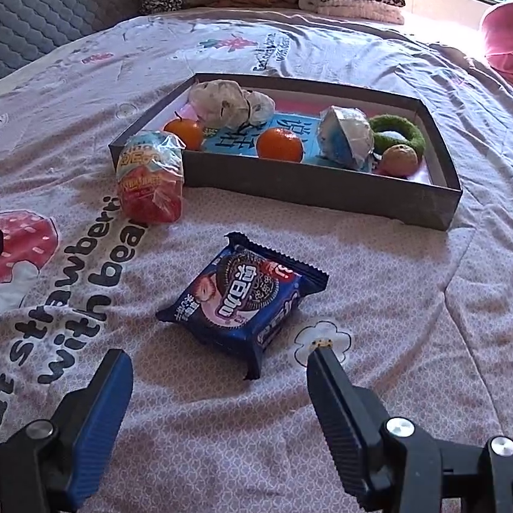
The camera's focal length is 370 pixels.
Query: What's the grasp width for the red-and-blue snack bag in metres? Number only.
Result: 0.049
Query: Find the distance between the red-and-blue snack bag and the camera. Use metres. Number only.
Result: 0.252
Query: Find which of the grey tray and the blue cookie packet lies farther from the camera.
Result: grey tray
